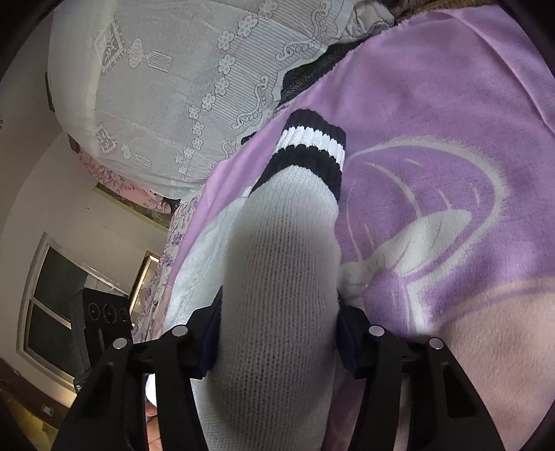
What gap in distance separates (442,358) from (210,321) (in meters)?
0.097

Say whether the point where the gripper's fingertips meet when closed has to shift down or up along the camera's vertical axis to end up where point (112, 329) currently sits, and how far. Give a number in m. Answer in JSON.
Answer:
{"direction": "down", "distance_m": 0.065}

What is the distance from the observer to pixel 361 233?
0.118m

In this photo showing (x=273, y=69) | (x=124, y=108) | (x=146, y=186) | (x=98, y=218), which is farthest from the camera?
(x=98, y=218)

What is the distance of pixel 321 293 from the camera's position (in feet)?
0.297

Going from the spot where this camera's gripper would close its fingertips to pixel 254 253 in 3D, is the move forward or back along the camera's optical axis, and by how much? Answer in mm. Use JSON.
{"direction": "back", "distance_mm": 35}

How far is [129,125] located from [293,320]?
808mm

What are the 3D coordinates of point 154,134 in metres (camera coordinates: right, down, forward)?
(-0.418, -0.342, 0.568)

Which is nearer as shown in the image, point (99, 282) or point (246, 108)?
point (246, 108)

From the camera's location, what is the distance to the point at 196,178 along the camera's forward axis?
30.02 inches

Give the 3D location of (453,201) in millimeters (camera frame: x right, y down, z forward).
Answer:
(83, -17, 75)

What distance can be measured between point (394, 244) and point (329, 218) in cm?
3.8

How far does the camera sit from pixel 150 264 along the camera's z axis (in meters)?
1.437

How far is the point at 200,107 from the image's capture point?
47.2cm

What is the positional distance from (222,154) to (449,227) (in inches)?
26.00

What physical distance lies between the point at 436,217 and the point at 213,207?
0.363 meters

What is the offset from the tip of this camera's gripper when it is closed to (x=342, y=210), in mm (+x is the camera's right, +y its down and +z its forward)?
(41, -54, 10)

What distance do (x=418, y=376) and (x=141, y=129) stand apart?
83.2 centimetres

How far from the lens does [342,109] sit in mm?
179

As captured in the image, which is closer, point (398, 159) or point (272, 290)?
point (272, 290)

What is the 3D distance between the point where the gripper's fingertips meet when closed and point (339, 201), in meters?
0.075

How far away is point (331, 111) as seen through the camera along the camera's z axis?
7.64 inches

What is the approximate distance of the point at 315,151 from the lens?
0.442 ft

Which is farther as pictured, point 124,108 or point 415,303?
point 124,108

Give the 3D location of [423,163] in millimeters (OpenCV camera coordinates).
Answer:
(82, -41, 96)

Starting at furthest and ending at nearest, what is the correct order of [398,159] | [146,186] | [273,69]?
1. [146,186]
2. [273,69]
3. [398,159]

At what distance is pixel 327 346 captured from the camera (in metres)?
0.085
